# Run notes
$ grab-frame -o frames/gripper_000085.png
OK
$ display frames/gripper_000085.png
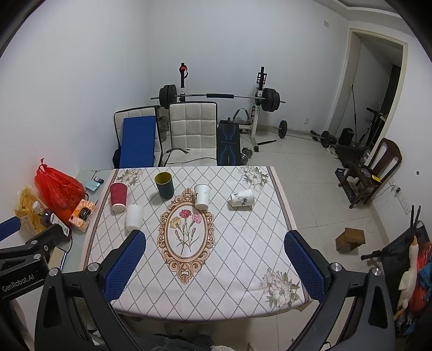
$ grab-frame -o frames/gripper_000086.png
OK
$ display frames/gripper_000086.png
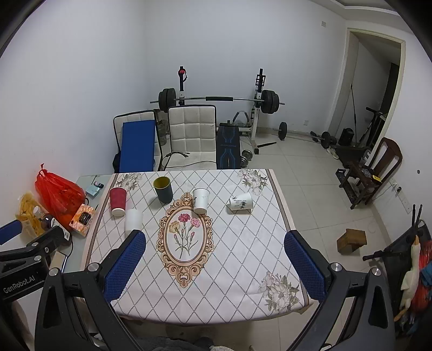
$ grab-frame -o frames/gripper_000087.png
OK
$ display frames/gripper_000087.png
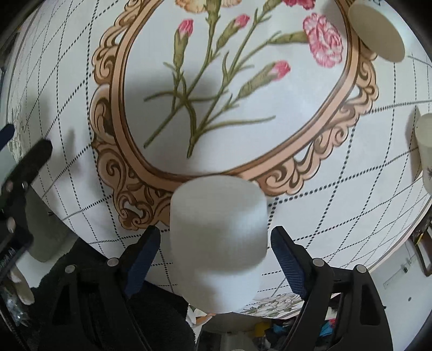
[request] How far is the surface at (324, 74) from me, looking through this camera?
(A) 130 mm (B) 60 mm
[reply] (B)
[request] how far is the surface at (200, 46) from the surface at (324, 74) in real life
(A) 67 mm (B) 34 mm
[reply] (A)
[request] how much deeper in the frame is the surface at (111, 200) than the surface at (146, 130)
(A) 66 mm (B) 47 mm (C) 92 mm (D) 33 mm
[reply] (D)
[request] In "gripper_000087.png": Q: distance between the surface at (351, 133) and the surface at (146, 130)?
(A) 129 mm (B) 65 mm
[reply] (A)
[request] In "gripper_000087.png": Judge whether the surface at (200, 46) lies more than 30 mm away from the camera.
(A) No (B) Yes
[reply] (B)
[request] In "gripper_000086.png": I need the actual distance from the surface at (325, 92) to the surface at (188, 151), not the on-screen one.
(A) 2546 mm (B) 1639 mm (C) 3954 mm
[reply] (A)
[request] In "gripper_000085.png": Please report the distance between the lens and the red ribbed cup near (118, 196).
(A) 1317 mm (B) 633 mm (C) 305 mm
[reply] (B)
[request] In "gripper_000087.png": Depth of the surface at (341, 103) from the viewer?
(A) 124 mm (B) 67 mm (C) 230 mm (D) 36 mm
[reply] (B)
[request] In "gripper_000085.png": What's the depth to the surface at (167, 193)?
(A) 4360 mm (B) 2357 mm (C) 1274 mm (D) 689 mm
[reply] (D)
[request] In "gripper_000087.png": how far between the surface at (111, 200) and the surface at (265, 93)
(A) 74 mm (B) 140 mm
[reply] (B)
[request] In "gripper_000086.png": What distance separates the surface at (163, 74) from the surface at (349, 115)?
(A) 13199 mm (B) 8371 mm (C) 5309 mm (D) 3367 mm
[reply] (D)
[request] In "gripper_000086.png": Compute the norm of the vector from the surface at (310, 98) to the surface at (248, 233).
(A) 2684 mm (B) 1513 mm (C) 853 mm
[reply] (A)
